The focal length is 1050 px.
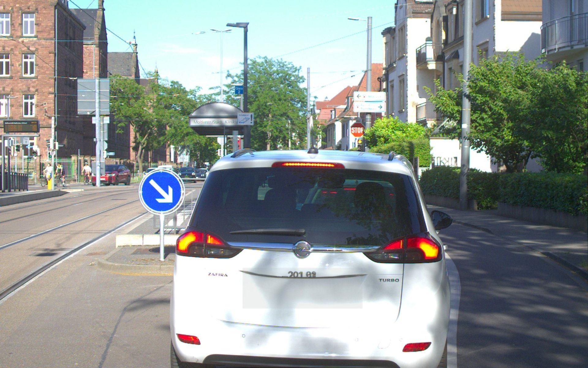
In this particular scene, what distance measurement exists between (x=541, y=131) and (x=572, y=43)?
9712mm

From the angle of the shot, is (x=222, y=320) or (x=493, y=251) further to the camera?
(x=493, y=251)

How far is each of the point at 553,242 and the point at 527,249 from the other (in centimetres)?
151

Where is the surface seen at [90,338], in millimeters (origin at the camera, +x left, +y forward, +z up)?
(1784, 9305, -1390)

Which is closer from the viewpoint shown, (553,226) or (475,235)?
(475,235)

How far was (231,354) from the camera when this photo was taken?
20.5ft

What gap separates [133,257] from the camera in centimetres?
1571

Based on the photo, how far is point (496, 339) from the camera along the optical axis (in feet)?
31.6

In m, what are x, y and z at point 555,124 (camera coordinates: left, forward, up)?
(-7.35, 29.34, 1.56)

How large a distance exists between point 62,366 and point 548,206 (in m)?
20.8

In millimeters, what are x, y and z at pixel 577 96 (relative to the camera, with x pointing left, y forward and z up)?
(-7697, 28279, 2246)

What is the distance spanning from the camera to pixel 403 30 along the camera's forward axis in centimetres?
7215

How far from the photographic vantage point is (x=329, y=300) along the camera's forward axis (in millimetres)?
6243

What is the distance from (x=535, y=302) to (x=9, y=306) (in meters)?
6.01

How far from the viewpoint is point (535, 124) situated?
29630 millimetres

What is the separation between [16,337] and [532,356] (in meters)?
4.49

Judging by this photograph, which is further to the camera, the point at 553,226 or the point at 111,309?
the point at 553,226

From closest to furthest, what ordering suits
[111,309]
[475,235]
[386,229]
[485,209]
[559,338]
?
1. [386,229]
2. [559,338]
3. [111,309]
4. [475,235]
5. [485,209]

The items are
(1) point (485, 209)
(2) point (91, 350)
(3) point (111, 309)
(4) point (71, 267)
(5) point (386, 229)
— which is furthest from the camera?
(1) point (485, 209)

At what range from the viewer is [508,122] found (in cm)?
3453

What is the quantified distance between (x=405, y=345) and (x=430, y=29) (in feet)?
203

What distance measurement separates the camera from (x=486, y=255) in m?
18.8

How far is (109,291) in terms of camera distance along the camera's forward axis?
500 inches
